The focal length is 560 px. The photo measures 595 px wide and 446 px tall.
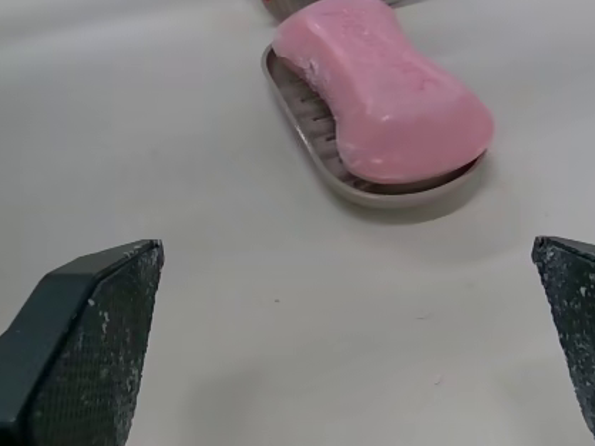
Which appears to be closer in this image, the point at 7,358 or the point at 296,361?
the point at 7,358

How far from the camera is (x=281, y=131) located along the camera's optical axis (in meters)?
0.207

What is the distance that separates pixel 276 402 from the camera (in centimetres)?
13.4

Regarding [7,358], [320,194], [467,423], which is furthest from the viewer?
[320,194]

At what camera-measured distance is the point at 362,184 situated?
0.177 metres

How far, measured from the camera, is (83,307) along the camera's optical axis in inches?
2.72

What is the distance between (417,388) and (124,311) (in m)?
0.080

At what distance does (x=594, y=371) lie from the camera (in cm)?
8.3

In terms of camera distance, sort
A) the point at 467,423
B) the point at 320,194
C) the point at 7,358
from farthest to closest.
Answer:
the point at 320,194 > the point at 467,423 > the point at 7,358

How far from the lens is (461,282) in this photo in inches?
6.17

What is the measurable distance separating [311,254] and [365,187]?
28 mm

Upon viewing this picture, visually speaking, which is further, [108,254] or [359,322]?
[359,322]

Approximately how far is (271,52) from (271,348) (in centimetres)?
12.7

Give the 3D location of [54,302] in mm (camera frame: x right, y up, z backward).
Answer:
(-31, -10, -70)

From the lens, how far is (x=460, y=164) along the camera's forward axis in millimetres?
168

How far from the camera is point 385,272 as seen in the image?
162 mm

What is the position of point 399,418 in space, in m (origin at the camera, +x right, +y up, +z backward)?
(0.024, -0.045, -0.130)

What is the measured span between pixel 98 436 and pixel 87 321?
1.6 cm

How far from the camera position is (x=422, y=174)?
0.541 ft

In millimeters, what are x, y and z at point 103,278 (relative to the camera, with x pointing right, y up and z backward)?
(-27, -8, -76)

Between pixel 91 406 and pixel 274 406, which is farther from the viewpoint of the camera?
pixel 274 406

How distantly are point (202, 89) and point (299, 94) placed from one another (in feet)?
0.150

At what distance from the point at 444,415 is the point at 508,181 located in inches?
3.37
